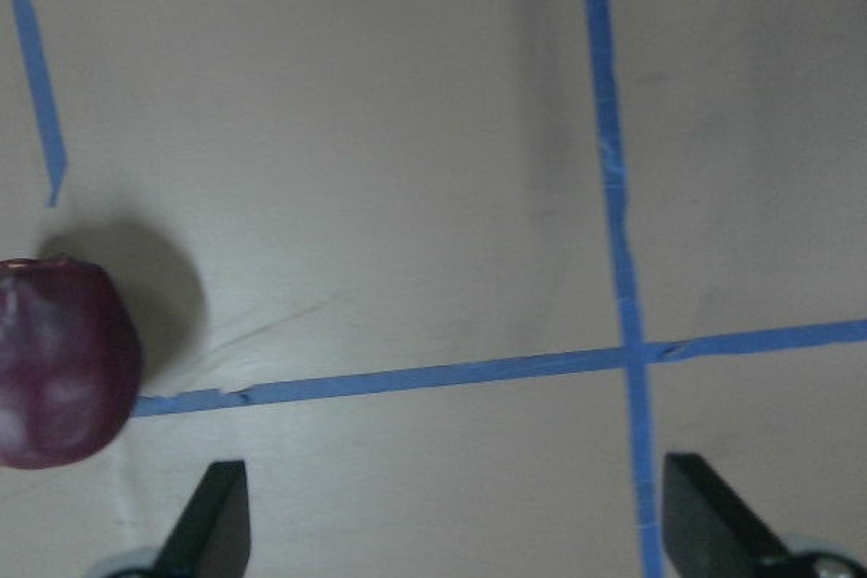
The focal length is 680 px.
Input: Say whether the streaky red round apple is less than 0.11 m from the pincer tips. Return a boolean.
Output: false
